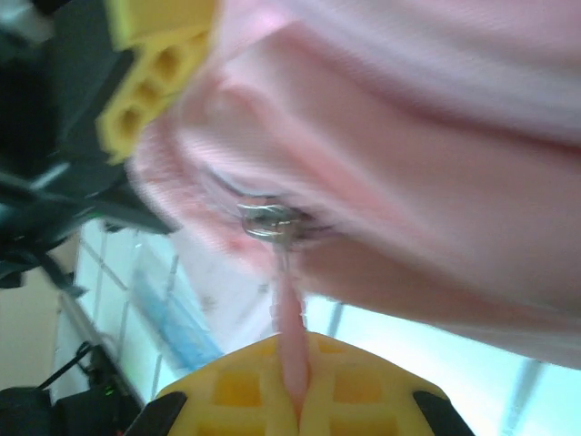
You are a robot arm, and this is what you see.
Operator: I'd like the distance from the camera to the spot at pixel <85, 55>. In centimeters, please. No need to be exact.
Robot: 12 centimeters
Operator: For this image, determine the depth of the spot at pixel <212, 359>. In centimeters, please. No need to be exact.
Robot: 31 centimeters
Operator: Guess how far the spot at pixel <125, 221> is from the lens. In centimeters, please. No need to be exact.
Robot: 15 centimeters
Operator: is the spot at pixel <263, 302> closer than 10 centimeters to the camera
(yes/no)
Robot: No
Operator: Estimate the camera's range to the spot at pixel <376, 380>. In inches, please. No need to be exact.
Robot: 3 inches
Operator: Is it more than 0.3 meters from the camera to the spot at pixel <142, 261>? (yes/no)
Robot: Yes
